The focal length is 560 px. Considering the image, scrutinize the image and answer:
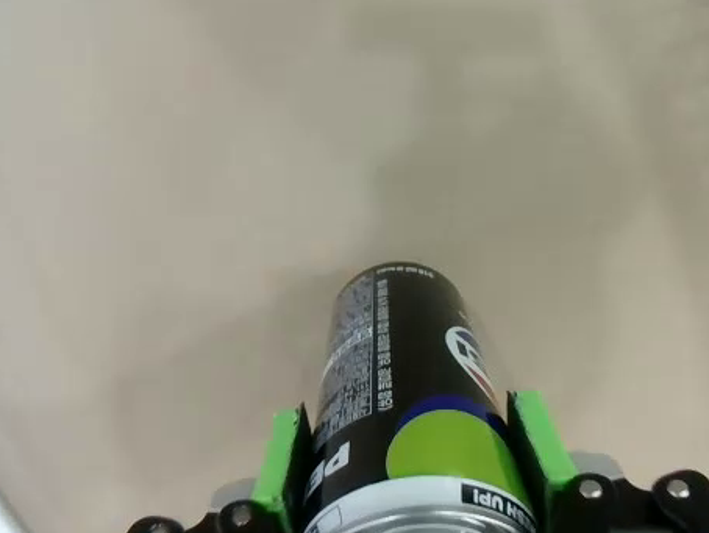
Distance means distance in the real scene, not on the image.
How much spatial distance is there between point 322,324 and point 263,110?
99 mm

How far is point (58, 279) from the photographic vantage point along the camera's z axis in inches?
10.31

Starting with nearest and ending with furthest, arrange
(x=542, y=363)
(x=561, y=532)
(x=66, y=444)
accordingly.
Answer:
(x=561, y=532)
(x=542, y=363)
(x=66, y=444)

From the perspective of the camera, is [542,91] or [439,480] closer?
[439,480]

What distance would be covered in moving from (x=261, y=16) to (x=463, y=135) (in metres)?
0.102

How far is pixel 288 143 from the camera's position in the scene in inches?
9.37

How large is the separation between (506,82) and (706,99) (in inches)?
3.82

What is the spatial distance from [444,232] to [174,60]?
0.470ft

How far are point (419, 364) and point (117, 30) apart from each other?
0.207 m

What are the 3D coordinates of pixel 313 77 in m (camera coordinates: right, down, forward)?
(-0.018, -0.080, 0.231)

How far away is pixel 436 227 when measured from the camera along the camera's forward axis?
24.1cm

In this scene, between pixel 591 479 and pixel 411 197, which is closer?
pixel 591 479

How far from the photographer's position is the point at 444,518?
0.307ft

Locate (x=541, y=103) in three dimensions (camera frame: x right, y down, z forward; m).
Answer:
(0.079, -0.070, 0.225)

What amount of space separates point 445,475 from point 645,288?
0.185 metres

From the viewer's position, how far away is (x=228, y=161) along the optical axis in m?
0.242

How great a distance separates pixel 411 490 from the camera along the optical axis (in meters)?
0.097

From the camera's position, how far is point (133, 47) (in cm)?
23.4

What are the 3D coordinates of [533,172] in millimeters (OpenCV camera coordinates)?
(77, -41, 232)

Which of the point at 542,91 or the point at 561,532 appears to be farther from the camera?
the point at 542,91

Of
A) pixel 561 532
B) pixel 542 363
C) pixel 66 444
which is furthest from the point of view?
pixel 66 444

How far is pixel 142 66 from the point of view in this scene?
0.771 feet

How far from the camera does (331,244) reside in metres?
0.246
